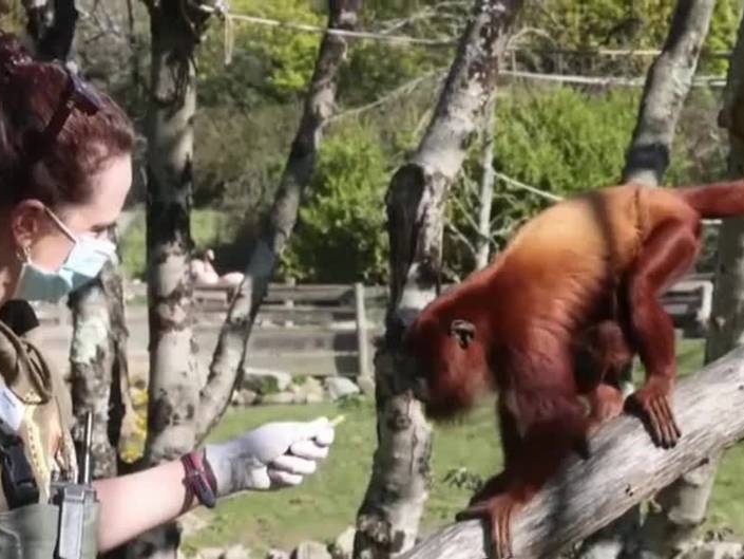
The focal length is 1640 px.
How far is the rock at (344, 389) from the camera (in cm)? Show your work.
Edges: (324, 388), (359, 388)
Actual size ≈ 32.8 cm
Size in pixels = 359 - 324 = 35 px
Depth = focal length × actual size / size in pixels = 1640 × 32.8 / 35 = 1536.9 cm
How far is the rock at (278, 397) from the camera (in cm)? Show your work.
Edges: (262, 398), (295, 397)
Actual size ≈ 30.2 cm
Size in pixels = √((295 - 262)² + (398 - 397)²) = 33 px
Depth = focal length × actual size / size in pixels = 1640 × 30.2 / 33 = 1500.8 cm
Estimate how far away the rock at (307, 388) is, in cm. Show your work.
Edges: (291, 387), (323, 387)
Actual size ≈ 29.6 cm
Size in pixels = 323 - 291 = 32 px
Depth = focal length × actual size / size in pixels = 1640 × 29.6 / 32 = 1517.0 cm
